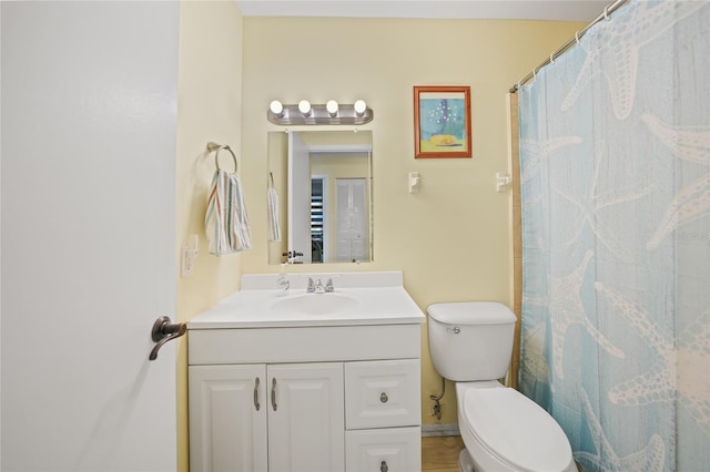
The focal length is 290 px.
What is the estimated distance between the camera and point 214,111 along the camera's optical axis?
4.38 feet

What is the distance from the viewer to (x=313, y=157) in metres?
1.70

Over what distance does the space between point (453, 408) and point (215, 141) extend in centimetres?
191

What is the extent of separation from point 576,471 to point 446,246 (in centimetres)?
105

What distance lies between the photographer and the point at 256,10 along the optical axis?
5.32 feet

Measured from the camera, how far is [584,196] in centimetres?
119

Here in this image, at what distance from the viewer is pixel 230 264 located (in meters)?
1.51

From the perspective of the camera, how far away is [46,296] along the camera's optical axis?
1.37 feet

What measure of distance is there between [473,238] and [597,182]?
670 mm

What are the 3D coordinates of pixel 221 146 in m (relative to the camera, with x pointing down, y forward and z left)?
(-0.39, 1.27, 0.59)

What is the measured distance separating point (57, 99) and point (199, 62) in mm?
950

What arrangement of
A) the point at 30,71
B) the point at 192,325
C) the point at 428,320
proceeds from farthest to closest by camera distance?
the point at 428,320 → the point at 192,325 → the point at 30,71

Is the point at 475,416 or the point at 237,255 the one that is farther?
the point at 237,255

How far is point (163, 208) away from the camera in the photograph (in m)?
0.67

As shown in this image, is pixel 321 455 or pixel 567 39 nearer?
pixel 321 455

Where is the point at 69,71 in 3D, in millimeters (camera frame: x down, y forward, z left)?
(-255, 448, 441)

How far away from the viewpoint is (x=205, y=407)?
1.09 m

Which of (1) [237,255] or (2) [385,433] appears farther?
(1) [237,255]

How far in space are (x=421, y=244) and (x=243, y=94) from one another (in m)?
1.34

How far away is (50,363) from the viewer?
420mm

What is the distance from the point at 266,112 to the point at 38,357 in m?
1.55

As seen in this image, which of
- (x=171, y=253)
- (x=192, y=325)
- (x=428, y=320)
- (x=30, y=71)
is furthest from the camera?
(x=428, y=320)

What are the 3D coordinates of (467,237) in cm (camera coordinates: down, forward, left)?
(1, 170, -66)
